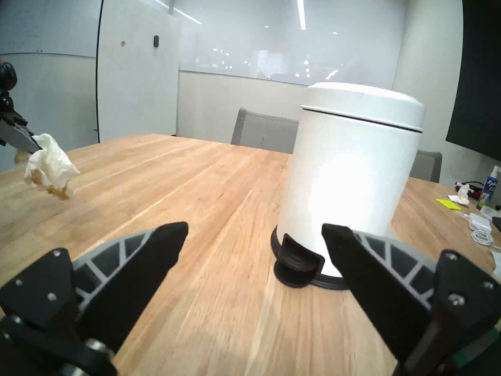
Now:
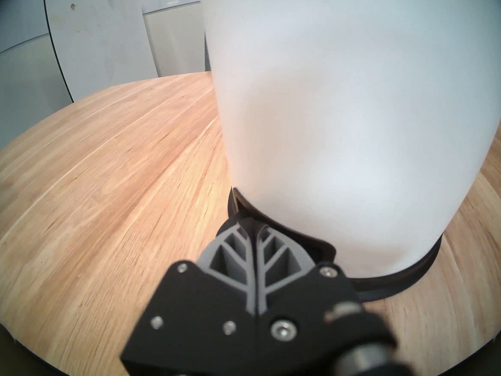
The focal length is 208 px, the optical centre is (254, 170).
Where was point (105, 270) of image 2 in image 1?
[211, 263]
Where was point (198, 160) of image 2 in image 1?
[248, 216]
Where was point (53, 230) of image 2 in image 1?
hidden
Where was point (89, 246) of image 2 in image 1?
[196, 250]
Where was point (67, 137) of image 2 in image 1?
[136, 173]
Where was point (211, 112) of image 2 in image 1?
[248, 185]
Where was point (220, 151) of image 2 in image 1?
[259, 213]
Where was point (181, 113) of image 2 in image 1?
[227, 180]
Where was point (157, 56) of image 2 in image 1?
[180, 109]
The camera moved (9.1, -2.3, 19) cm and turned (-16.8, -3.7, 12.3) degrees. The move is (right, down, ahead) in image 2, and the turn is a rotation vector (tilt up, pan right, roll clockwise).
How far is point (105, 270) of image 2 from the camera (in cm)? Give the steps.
Same point in image 1: (211, 263)
Lens distortion: too large to triangulate
Depth by eye ≈ 14.0 cm
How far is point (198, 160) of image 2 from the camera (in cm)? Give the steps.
Same point in image 1: (248, 216)
Lens distortion: small
With the camera's turn undone = (248, 216) rotated by (16.8, 3.7, -12.3) degrees = (265, 153)
Parallax in x = 265 − 198 = 67 px
Pixels from centre = 265 − 254 = 11 px
Depth = (focal length × move right − pixels from centre × move ahead) ÷ parallax = (208 × 9.1 − 11 × 19) ÷ 67 = (1892.8 − 209) ÷ 67 = 1683.8 ÷ 67 = 25.1 cm
